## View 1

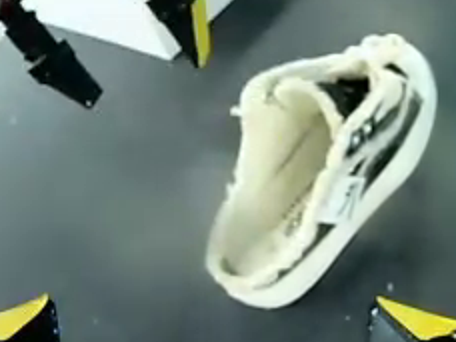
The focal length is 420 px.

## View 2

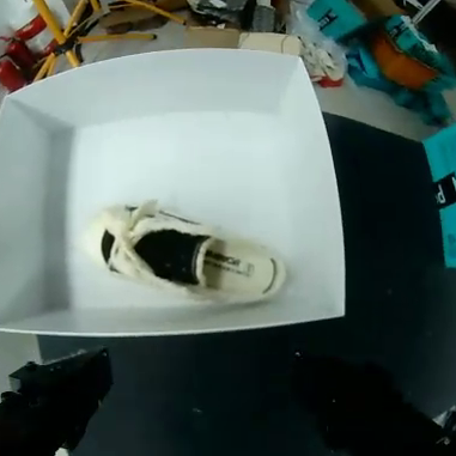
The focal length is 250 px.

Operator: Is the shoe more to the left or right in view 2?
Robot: left
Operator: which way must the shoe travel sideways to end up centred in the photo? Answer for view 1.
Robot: left
